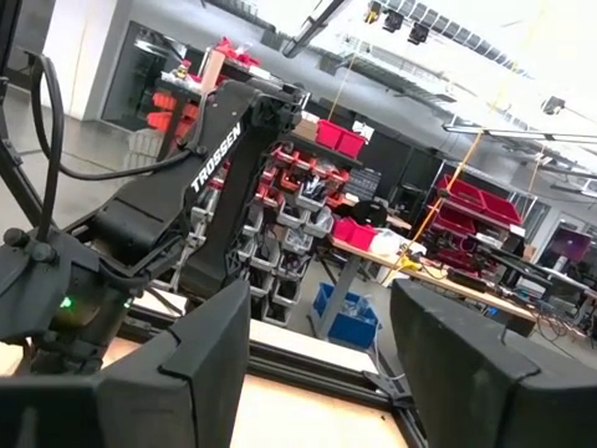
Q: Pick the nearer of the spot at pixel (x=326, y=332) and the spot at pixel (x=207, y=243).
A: the spot at pixel (x=207, y=243)
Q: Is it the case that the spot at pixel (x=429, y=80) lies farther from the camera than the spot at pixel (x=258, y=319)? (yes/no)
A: yes
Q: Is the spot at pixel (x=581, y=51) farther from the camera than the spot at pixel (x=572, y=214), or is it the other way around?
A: the spot at pixel (x=572, y=214)
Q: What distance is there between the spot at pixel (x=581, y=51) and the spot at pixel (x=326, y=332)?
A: 11.9 ft
